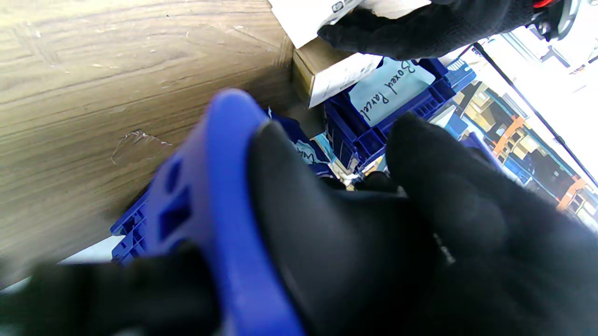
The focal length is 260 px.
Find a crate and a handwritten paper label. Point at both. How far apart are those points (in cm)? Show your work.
Crate: at (358, 140), depth: about 42.8 cm
Handwritten paper label: at (399, 80), depth: about 44.3 cm
Offset in the image plane: about 13.1 cm
Depth offset = 44.3 - 42.8 = 1.5 cm
Straight-line distance = sqrt(offset in the image plane^2 + depth offset^2) = sqrt(13.1^2 + 1.5^2) = 13.2 cm
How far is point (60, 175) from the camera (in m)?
0.238
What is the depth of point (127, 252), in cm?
32.7
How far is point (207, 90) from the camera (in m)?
0.266
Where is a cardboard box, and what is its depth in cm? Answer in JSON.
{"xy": [329, 69], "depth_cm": 29.3}
